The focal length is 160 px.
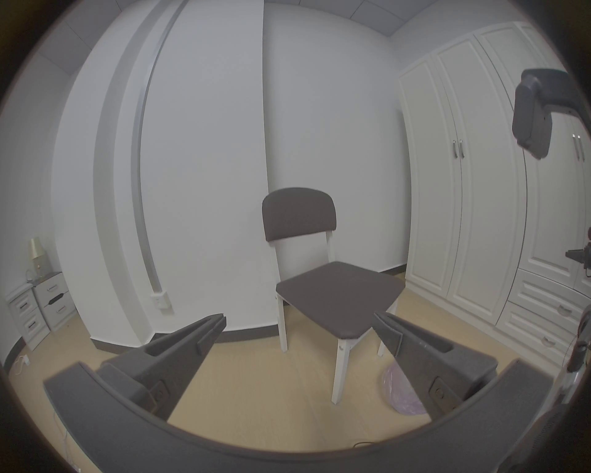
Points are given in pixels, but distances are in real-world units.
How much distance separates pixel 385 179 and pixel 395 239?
555 millimetres

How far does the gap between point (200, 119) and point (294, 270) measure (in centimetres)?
104.1

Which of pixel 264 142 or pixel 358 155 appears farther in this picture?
pixel 358 155

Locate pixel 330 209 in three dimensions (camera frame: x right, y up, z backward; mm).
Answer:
(174, 136, -760)

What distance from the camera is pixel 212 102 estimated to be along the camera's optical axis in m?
0.551

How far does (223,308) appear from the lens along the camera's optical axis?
74.5cm

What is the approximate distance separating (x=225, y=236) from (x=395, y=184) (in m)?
1.371

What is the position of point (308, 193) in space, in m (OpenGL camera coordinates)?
(0.059, 0.194, -0.687)

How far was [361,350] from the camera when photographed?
2.220ft

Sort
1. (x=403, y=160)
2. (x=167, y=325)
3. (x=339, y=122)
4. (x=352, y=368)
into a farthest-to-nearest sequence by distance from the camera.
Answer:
1. (x=403, y=160)
2. (x=339, y=122)
3. (x=167, y=325)
4. (x=352, y=368)

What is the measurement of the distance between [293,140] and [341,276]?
873mm

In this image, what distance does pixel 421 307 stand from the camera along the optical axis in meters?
0.892

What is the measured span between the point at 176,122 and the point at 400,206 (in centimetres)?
168.6

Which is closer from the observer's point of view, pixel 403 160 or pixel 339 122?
pixel 339 122

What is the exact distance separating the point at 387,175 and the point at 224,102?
1.257 m

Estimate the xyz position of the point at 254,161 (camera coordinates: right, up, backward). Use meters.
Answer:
(-0.180, 0.337, -0.660)

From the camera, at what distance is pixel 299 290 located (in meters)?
0.542

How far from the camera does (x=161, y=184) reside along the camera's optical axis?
0.572m

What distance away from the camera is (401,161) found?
3.878 ft

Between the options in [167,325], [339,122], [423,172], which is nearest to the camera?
[167,325]

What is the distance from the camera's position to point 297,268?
1105mm

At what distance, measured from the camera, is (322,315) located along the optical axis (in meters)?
0.406

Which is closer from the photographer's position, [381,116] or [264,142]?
[264,142]
